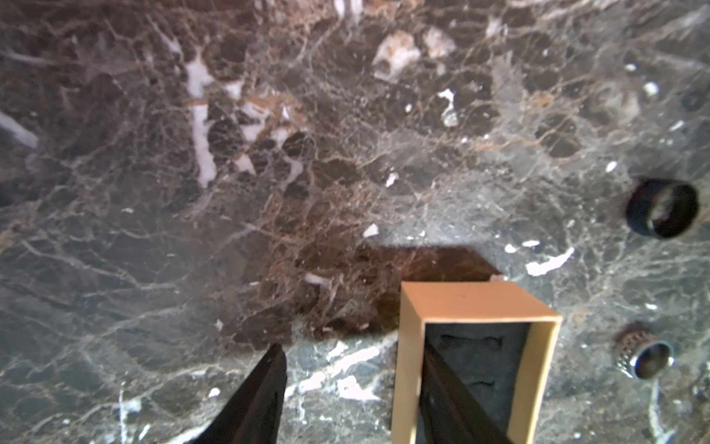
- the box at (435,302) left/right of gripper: right
